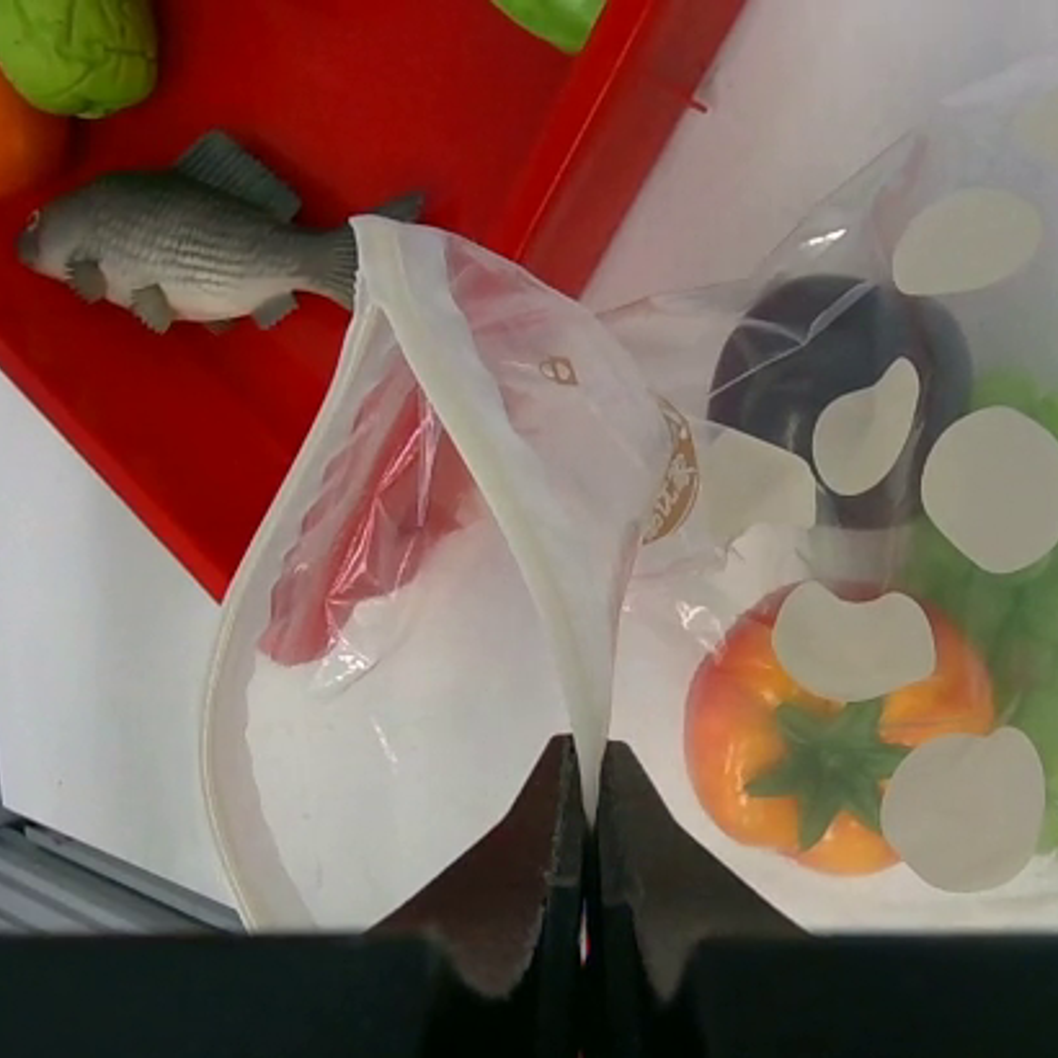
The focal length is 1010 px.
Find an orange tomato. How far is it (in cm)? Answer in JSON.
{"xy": [754, 759], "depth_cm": 25.7}
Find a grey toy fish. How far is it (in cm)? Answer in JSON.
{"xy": [197, 243], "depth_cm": 40.5}
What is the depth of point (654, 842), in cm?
10.1
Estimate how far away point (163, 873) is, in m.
0.577
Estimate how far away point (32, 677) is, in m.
0.600
